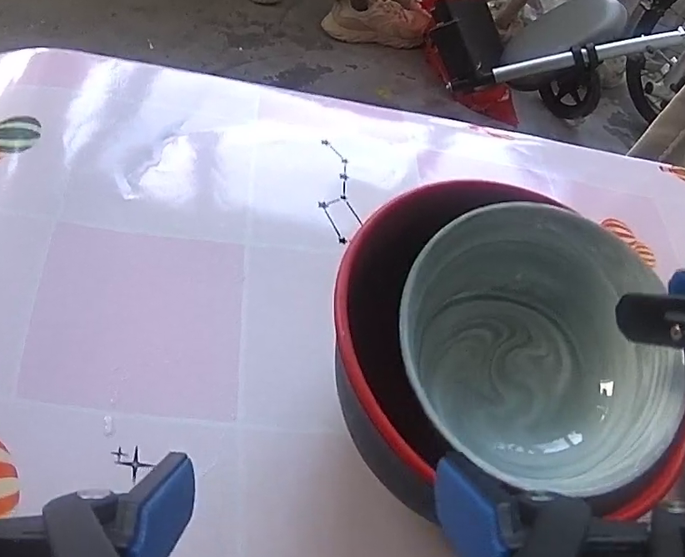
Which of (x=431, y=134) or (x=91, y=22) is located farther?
(x=91, y=22)

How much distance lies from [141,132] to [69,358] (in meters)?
0.15

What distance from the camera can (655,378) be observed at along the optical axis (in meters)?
0.23

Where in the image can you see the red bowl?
[368, 336]

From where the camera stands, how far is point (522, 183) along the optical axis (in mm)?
396

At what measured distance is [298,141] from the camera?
0.36 meters

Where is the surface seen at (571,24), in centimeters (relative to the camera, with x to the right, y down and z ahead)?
(35.6, -39.6, 86.4)

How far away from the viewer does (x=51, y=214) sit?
0.29 meters

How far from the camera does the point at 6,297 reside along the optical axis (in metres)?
0.25

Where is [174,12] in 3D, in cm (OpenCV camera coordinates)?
(-37.2, -60.6, 128.5)

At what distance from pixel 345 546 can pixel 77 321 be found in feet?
0.49

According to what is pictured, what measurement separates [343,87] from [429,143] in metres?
0.91

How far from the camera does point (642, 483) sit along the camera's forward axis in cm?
19.8

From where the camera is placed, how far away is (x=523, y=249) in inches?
10.04

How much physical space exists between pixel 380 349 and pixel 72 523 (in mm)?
144

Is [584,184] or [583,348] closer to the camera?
[583,348]

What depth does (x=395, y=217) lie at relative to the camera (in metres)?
0.23

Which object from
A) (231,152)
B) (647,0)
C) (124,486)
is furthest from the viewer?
(647,0)
